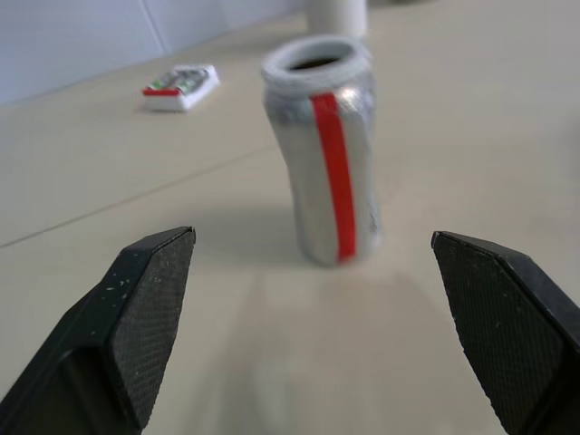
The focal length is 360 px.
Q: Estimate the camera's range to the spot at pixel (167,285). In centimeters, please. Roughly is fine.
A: The camera is 8 centimeters from the spot at pixel (167,285).
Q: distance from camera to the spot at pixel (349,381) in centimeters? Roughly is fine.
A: The depth is 15 centimeters.
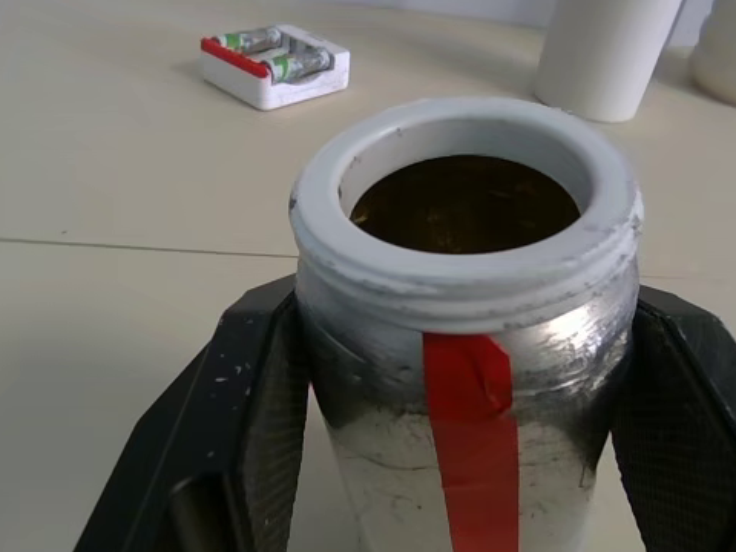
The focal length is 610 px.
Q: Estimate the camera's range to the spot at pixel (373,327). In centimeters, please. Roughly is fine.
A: The camera is 7 centimeters from the spot at pixel (373,327).
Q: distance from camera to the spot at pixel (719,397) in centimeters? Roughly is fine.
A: The depth is 6 centimeters.
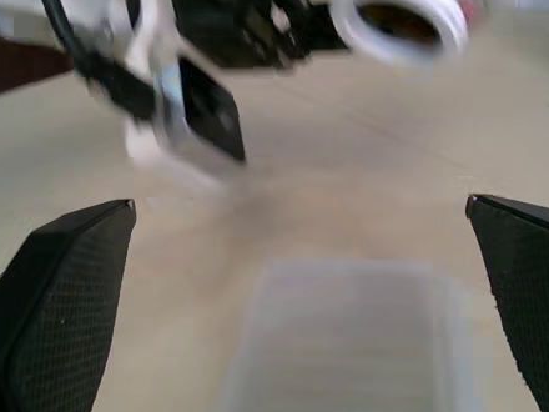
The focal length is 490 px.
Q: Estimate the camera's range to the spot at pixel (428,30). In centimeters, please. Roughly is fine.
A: The camera is 18 centimeters from the spot at pixel (428,30).
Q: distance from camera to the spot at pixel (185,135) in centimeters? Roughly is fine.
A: The depth is 20 centimeters.
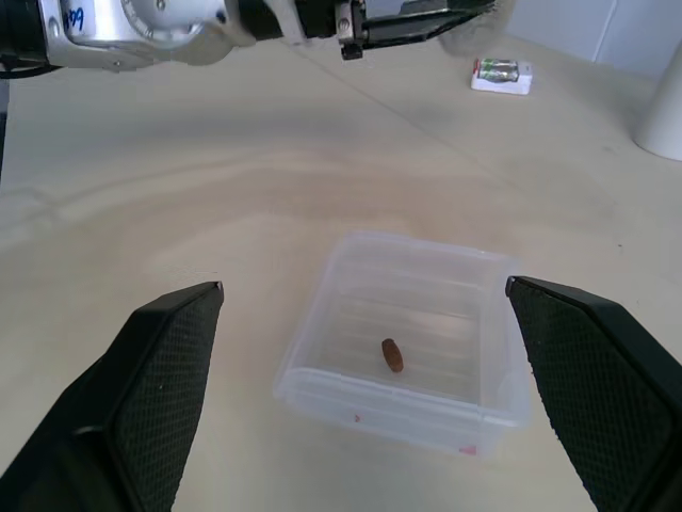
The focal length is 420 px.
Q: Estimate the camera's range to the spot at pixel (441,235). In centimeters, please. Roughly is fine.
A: The camera is 33 centimeters from the spot at pixel (441,235).
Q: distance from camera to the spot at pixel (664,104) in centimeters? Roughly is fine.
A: The depth is 43 centimeters.
